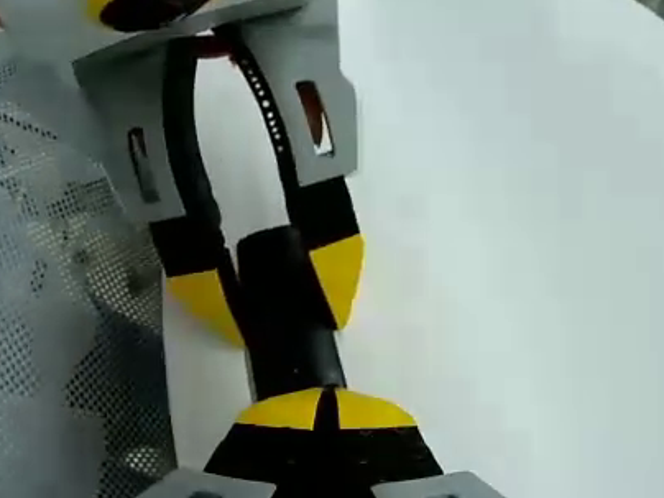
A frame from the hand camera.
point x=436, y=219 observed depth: 19.7 cm
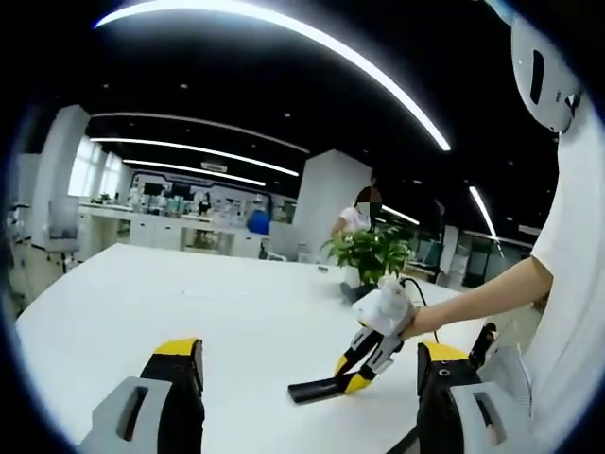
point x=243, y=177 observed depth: 385.5 cm
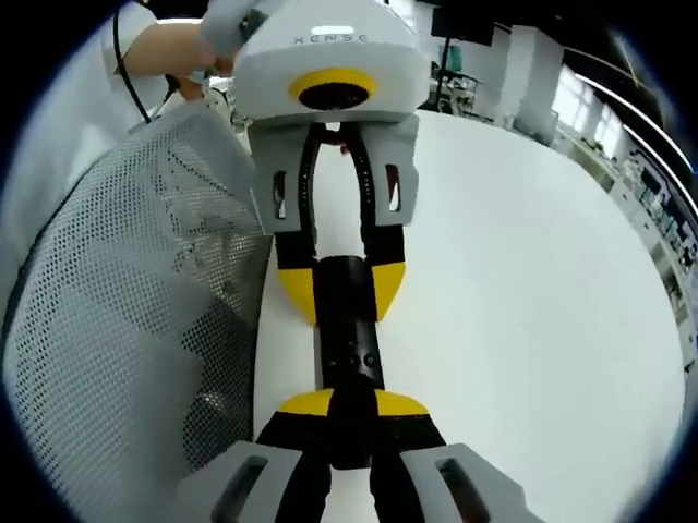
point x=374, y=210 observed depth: 13.2 cm
